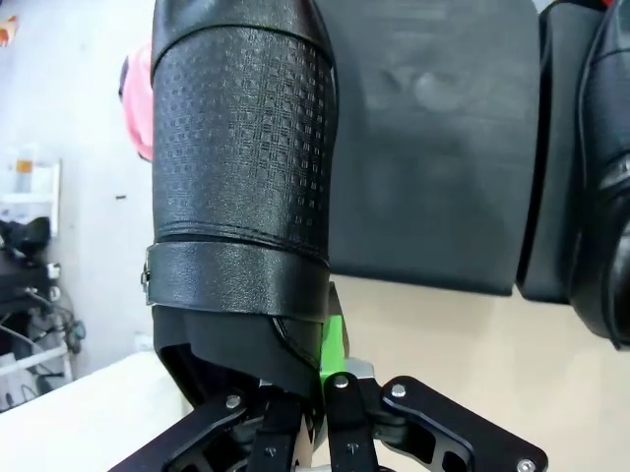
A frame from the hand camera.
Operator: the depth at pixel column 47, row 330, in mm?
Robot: It's 2048 mm away.
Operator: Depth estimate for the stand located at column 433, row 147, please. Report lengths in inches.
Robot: It's 10.4 in away.
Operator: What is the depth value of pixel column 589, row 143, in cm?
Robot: It's about 19.9 cm away.
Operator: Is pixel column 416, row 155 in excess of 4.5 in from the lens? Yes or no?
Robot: yes
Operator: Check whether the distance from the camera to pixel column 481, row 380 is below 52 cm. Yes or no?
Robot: yes
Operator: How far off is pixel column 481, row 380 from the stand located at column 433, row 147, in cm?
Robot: approx 26.1 cm
